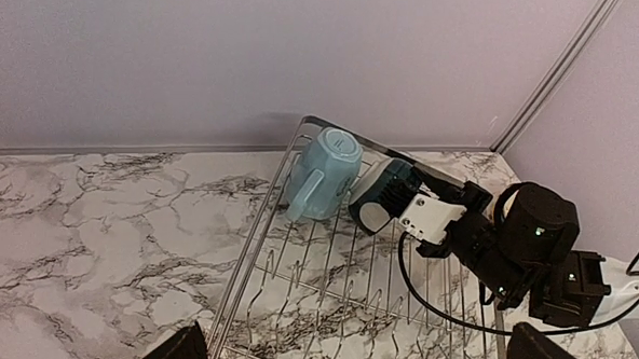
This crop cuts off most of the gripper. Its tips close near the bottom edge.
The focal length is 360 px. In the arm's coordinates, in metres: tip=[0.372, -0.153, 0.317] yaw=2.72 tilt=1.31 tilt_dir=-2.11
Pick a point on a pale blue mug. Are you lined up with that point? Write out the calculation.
Pale blue mug: at (325, 178)
Where the gripper would land if it went straight down: below the image
Gap right in the image ≈ 0.049 m
Gap up in the image ≈ 0.288 m
Image right, in the arm's axes = (cos(yaw), sin(yaw)) = (cos(2.72), sin(2.72)) = (-0.912, 0.409)
Image up, in the arm's axes = (-sin(yaw), cos(yaw)) = (-0.409, -0.912)
Move = gap right × image right + gap up × image up = 0.049 × (-0.912, 0.409) + 0.288 × (-0.409, -0.912) = (-0.162, -0.243) m
New position = tip + move = (0.372, -0.153) + (-0.162, -0.243) = (0.210, -0.396) m
Length of the move = √((-0.162)² + (-0.243)²) = 0.292 m
Lined up (within 0.02 m)? 0.292 ≥ 0.02, so no
